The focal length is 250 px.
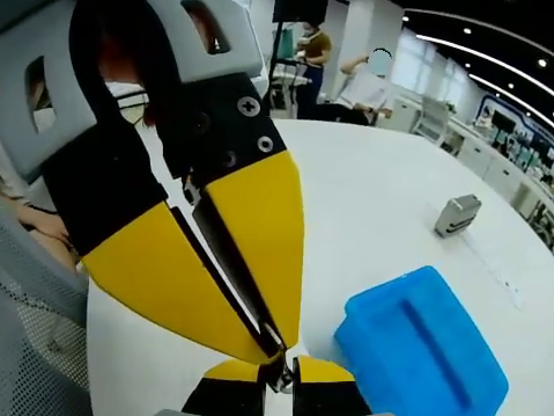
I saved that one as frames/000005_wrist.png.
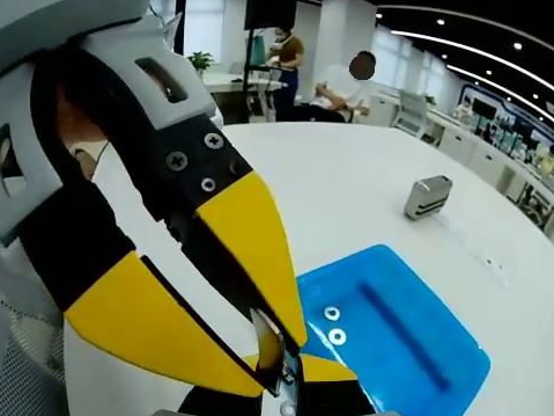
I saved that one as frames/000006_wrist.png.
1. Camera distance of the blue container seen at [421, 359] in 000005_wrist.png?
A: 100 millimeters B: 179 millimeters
B: 179 millimeters
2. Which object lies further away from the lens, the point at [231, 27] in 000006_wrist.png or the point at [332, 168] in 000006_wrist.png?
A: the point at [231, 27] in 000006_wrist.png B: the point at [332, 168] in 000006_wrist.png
A: the point at [231, 27] in 000006_wrist.png
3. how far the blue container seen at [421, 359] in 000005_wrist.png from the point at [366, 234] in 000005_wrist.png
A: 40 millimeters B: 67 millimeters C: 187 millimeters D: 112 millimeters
C: 187 millimeters
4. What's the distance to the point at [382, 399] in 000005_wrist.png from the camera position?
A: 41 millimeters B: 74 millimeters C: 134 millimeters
C: 134 millimeters
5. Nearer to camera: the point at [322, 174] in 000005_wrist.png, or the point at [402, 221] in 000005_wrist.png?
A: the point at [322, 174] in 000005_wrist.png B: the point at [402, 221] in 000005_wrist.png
B: the point at [402, 221] in 000005_wrist.png
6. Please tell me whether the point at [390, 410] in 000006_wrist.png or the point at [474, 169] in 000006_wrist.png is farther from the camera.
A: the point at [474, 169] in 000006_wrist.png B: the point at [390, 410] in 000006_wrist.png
A: the point at [474, 169] in 000006_wrist.png
